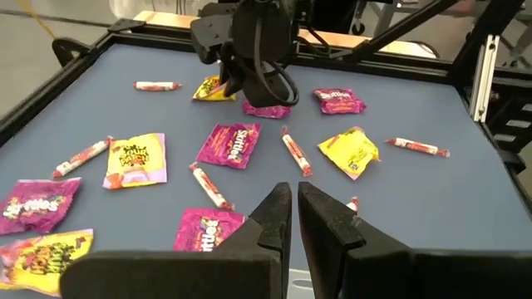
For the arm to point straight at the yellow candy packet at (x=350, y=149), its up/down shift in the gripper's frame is 3 in down.
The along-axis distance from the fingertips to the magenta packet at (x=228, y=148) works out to 11 in.
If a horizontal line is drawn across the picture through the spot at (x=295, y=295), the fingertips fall above it.
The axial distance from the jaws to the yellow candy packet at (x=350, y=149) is 10 in.
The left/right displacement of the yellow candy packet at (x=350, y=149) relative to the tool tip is 4 in to the right.
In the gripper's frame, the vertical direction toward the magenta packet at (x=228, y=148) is down.
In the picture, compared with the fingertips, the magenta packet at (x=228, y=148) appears higher.
